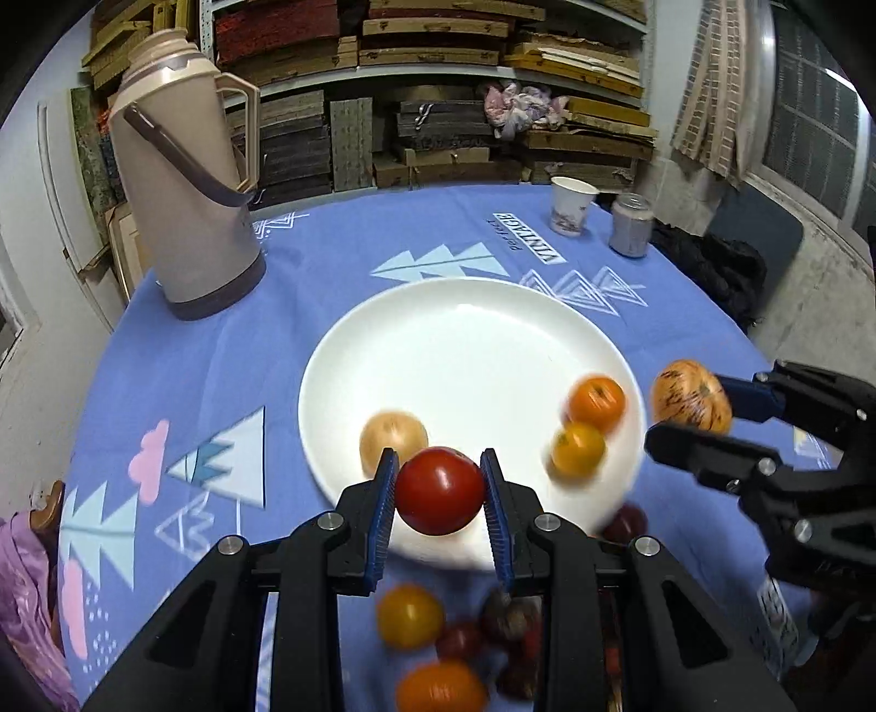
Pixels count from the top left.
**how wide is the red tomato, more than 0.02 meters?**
yes

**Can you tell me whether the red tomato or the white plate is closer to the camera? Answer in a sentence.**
Weighing the red tomato against the white plate for camera distance, the nearer is the red tomato.

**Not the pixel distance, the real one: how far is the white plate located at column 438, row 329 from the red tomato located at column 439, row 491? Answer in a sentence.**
The 3D distance between the white plate and the red tomato comes to 0.225 meters.

